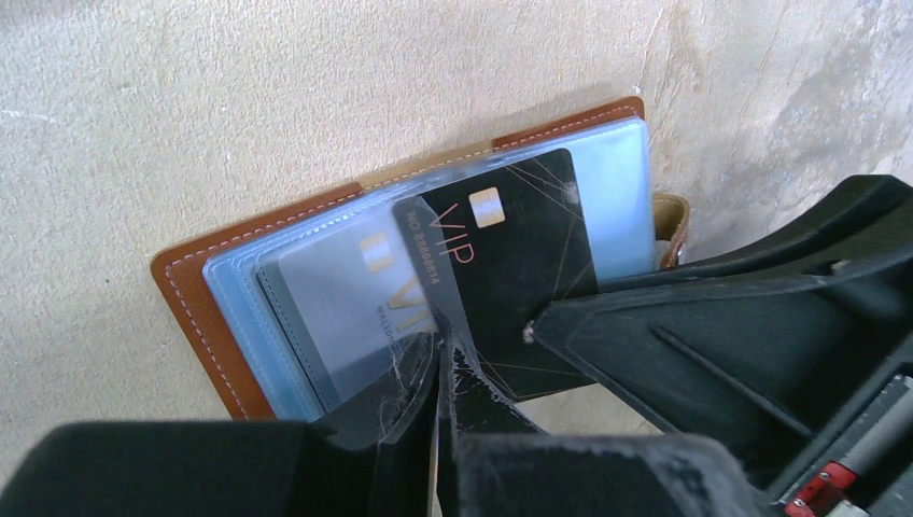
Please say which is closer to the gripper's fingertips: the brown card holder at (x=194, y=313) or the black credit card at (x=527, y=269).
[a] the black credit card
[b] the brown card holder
a
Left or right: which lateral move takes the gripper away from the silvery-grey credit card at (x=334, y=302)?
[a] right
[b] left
a
